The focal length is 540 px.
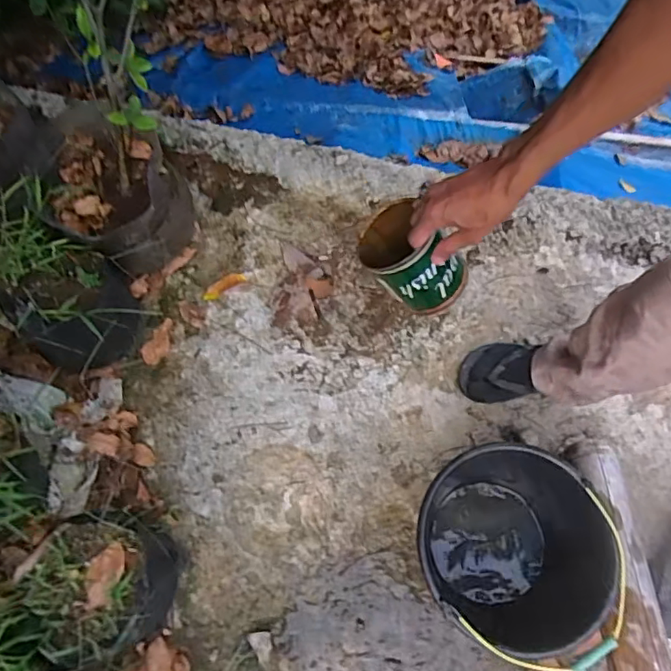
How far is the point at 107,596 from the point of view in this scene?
2.530 feet

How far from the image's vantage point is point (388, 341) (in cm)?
105.5

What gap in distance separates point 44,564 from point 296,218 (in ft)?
2.516

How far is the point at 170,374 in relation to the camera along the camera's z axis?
1.043 m

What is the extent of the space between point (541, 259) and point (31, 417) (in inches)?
40.32

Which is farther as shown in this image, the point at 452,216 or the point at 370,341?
the point at 370,341

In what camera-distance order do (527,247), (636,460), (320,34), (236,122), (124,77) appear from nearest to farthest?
(124,77) < (636,460) < (527,247) < (236,122) < (320,34)

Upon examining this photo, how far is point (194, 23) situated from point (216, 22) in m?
0.084

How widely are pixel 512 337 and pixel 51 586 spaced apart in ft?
2.875

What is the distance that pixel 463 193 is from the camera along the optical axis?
0.544 m

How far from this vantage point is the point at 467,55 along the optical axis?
2098mm

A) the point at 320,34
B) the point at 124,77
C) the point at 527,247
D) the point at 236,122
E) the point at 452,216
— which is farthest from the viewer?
the point at 320,34

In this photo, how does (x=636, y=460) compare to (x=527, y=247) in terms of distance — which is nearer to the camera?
(x=636, y=460)

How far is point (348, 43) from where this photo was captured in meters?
1.969

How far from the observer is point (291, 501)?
37.97 inches

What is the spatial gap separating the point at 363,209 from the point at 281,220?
17.6cm

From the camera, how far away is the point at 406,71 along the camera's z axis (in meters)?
1.946

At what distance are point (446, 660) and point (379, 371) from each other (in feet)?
1.624

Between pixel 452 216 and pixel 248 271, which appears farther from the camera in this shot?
pixel 248 271

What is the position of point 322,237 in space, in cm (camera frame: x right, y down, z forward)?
(-2.8, -20.7, 114.1)

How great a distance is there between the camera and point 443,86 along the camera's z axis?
1952mm

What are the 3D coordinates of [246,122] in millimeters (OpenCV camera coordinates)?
(-285, -684, 1748)

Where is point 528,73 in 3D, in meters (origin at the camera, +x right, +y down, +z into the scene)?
(0.741, -1.003, 2.079)
